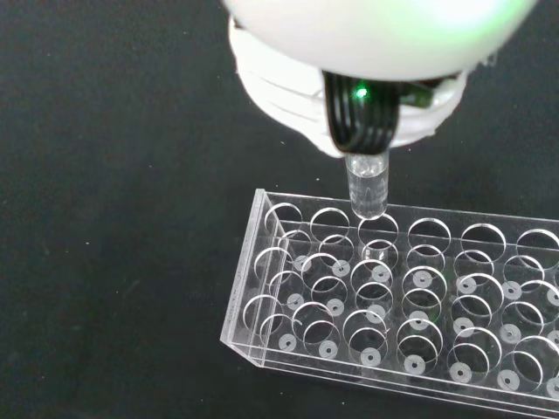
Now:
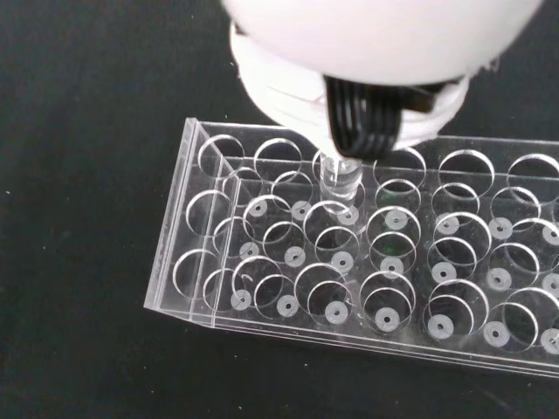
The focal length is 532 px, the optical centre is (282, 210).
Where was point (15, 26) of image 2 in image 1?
[98, 104]
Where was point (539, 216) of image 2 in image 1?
[543, 279]
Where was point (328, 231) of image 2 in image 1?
[367, 286]
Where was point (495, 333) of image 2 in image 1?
[507, 380]
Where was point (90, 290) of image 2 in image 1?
[156, 330]
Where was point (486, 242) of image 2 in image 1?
[500, 300]
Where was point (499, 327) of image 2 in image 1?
[510, 375]
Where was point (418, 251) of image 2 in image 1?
[443, 305]
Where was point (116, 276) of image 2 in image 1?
[179, 318]
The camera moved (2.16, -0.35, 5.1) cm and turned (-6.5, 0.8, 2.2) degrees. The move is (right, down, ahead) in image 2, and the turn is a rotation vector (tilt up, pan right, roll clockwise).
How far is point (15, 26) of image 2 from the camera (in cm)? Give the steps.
In image 1: (98, 104)
Lens distortion: small
With the camera's turn undone = (98, 104) rotated by (6.5, -0.8, -2.2) degrees = (79, 46)
Parallax in x = 79 − 15 = 64 px
Pixels from centre = 79 − 282 = -203 px
Depth = (focal length × move right − pixels from centre × move ahead) ÷ parallax = (532 × 2.16 − (-203) × 5.1) ÷ 64 = (1149.12 − (-1035.3)) ÷ 64 = 2184.42 ÷ 64 = 34.1 cm
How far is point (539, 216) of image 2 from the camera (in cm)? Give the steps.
In image 1: (543, 279)
Lens distortion: small
With the camera's turn undone = (543, 279) rotated by (6.5, -0.8, -2.2) degrees = (533, 208)
Parallax in y = 208 − 216 = -8 px, too small to triangulate
Depth ≈ 25.2 cm
